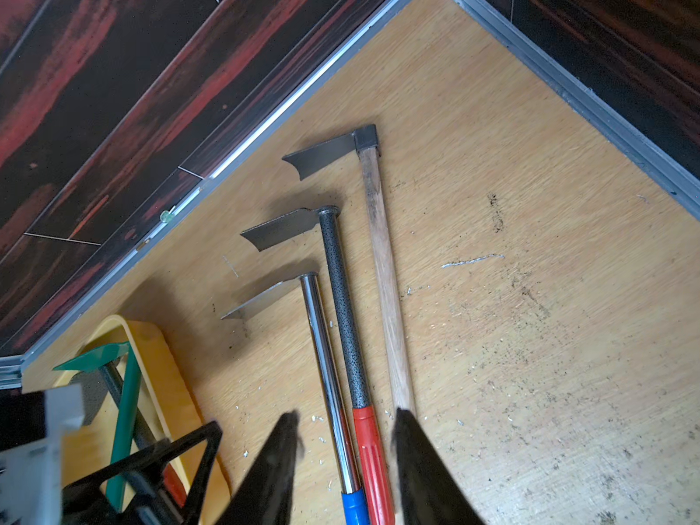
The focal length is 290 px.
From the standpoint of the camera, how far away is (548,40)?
1.246 ft

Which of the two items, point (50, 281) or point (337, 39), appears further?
point (50, 281)

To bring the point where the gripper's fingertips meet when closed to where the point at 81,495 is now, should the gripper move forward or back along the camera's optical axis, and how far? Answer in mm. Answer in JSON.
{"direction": "forward", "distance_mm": 88}

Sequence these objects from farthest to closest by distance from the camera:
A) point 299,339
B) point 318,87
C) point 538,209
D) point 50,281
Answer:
point 50,281 > point 318,87 > point 299,339 > point 538,209

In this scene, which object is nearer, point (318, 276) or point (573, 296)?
point (573, 296)

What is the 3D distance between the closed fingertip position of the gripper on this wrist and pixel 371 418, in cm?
26.7

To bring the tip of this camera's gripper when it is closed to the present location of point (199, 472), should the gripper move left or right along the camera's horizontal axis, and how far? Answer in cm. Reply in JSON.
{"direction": "left", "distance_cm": 11.6}

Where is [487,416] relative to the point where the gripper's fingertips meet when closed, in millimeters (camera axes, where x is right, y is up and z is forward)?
(144, -98, 214)

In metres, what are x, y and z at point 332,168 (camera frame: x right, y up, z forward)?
(-0.026, 0.130, 0.430)

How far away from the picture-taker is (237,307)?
41.7 cm

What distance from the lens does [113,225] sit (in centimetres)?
52.5

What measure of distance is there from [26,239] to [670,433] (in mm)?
834

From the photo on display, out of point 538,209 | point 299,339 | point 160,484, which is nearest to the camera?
point 160,484

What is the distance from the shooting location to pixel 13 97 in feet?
1.015

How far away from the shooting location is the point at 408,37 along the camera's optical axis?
0.422 meters

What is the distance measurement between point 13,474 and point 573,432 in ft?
1.369

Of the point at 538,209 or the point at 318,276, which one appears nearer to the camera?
the point at 538,209

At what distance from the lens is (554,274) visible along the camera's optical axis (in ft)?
1.016

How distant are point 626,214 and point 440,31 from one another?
310 millimetres

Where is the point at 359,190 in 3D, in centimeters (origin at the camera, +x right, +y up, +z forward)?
(1.2, 9.4, 40.8)

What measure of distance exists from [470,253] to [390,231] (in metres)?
0.098

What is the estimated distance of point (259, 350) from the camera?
0.422m

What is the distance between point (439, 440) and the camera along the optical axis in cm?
32.2

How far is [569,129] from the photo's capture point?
328 mm

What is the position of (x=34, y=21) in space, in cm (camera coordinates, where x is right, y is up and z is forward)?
(-31.3, 22.2, 27.5)

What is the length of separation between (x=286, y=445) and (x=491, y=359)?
292mm

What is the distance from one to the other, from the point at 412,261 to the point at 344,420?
194 millimetres
